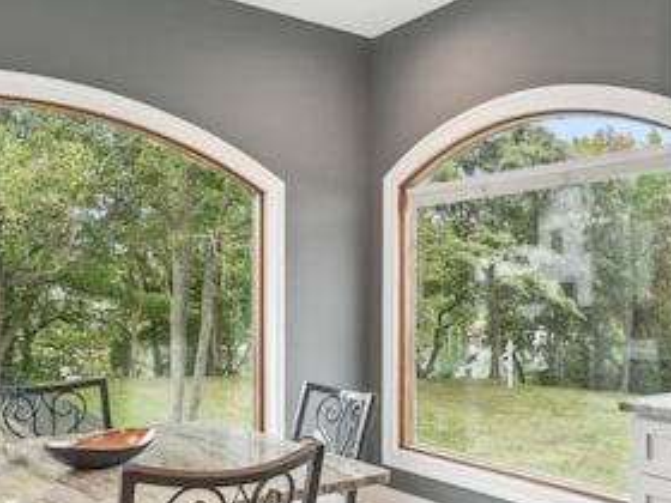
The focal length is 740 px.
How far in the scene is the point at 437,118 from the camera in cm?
426

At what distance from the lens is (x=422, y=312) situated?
4.49 metres

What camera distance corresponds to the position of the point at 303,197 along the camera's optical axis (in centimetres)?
453

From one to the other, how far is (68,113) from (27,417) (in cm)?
160

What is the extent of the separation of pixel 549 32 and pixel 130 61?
211 centimetres

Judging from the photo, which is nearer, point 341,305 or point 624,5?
point 624,5

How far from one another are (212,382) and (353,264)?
1110 mm

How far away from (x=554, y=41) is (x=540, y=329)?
56.6 inches

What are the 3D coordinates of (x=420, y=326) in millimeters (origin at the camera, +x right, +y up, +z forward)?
(531, -466, 4507)

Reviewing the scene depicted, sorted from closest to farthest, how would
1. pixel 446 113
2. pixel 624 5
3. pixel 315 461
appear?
pixel 315 461 < pixel 624 5 < pixel 446 113

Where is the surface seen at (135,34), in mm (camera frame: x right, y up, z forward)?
(-1002, 1099, 4023)

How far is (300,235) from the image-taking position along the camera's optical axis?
14.8ft

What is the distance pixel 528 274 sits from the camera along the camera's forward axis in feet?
12.8

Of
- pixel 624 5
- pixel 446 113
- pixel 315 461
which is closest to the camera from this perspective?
pixel 315 461

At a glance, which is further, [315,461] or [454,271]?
[454,271]

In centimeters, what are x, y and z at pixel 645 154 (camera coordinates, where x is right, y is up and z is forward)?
(139, 43, 323)

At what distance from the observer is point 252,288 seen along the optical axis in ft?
14.8

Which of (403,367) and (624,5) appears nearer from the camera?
(624,5)

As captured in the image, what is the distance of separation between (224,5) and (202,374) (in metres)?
2.09

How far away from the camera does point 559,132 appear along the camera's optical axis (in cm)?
367

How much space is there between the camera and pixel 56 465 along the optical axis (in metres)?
2.38

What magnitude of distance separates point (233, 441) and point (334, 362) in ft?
6.26

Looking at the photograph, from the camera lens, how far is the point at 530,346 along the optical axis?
152 inches
